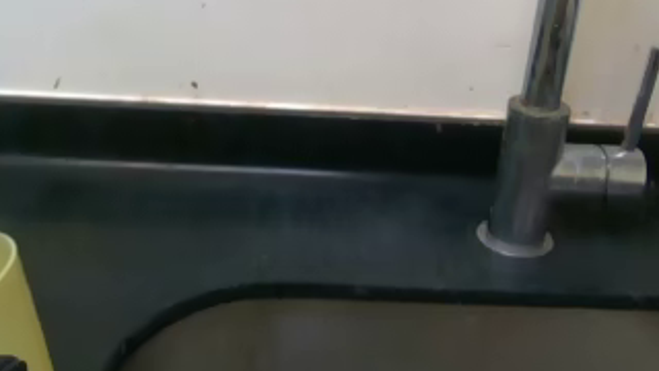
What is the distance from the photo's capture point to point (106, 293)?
0.390m

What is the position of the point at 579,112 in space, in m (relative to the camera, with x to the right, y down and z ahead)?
(0.196, -0.057, 0.517)

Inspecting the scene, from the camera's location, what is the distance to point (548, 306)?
0.399 metres

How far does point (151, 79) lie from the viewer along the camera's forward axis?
0.512 metres

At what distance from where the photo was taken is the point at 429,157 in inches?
20.40

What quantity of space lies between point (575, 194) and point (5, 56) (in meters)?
0.416

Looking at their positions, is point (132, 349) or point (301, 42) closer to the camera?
point (132, 349)

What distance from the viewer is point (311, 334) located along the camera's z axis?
0.409m

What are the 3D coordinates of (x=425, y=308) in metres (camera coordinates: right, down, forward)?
(0.057, 0.072, 0.400)

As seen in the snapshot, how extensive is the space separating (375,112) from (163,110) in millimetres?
159

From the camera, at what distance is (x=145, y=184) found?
1.652ft

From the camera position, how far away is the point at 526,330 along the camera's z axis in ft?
1.328

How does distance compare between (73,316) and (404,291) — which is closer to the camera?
(73,316)

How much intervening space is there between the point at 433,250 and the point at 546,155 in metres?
0.094

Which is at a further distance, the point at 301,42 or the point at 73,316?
the point at 301,42

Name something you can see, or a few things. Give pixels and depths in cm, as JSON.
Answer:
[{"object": "chrome faucet", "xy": [565, 21], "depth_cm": 36.4}]

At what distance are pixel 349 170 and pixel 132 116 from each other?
16.8 centimetres

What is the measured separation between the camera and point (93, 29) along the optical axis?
0.495 metres
